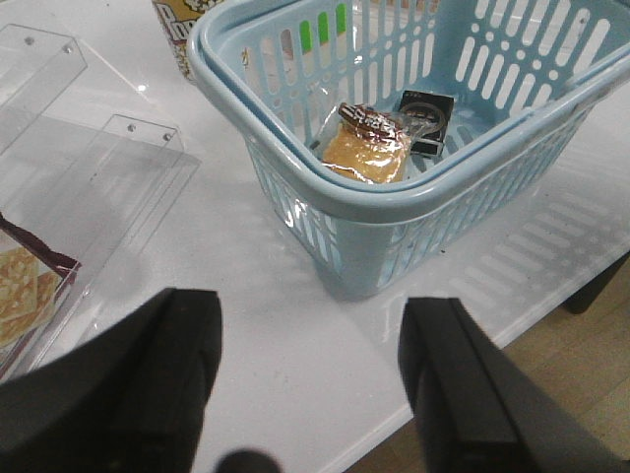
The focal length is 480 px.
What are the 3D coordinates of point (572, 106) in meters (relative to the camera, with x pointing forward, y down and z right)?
(0.287, -0.063, 0.151)

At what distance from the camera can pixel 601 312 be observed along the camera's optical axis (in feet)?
4.102

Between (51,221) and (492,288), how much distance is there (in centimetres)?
42.4

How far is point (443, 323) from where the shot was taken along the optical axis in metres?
0.101

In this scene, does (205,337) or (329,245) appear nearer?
(205,337)

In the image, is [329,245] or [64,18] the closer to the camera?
[329,245]

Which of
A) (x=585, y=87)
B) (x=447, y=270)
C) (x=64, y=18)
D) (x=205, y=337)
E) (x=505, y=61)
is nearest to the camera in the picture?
(x=205, y=337)

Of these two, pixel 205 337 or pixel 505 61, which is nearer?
pixel 205 337

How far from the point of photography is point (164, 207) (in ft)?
1.600

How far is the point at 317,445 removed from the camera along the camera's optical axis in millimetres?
355

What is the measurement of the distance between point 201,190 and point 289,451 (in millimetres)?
264

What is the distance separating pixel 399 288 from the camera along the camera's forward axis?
1.394 ft

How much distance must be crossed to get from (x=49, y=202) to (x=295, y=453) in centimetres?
34.8

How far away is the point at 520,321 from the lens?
1.326 ft

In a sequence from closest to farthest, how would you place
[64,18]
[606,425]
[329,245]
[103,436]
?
[103,436] < [329,245] < [64,18] < [606,425]

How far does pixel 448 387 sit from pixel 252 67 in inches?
13.90

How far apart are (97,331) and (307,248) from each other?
19.2 cm

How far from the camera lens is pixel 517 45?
459mm

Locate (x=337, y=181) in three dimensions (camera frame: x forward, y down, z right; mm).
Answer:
(259, -18, 11)

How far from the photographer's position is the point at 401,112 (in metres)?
0.500

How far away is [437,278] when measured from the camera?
0.430 m

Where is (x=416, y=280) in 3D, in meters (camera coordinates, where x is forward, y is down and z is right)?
(0.429, 0.058, 0.090)

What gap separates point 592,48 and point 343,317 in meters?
0.319
